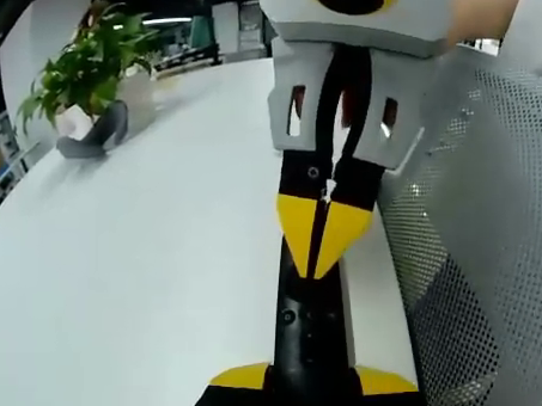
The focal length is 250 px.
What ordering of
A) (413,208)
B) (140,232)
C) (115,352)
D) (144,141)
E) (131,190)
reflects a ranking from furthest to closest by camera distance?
(144,141) > (131,190) > (140,232) > (413,208) > (115,352)

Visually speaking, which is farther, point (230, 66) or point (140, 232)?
point (230, 66)

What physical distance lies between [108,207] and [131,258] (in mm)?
116

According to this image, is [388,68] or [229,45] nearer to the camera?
[388,68]

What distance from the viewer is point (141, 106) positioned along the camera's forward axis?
493 mm

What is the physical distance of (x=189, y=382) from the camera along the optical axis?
113mm

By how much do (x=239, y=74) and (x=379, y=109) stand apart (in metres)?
0.863

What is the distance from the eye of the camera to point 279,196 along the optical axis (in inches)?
4.78

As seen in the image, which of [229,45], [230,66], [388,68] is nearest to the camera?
[388,68]

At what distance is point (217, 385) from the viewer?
7.7 cm

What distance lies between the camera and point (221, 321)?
5.62 inches

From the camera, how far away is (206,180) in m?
0.270

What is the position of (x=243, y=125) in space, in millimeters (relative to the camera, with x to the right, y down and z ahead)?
(-46, -121, 385)

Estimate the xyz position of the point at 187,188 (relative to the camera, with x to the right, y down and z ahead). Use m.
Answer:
(-0.091, -0.018, 0.265)

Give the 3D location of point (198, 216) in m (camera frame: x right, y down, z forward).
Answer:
(-0.067, 0.011, 0.225)

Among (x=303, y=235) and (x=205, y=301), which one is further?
(x=205, y=301)

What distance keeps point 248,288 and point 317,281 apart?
52 mm

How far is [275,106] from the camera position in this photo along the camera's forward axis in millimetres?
117

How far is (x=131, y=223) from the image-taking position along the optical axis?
23.4cm

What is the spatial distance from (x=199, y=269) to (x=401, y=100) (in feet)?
0.549

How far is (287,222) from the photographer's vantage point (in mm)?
123

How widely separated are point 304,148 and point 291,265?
0.069 meters
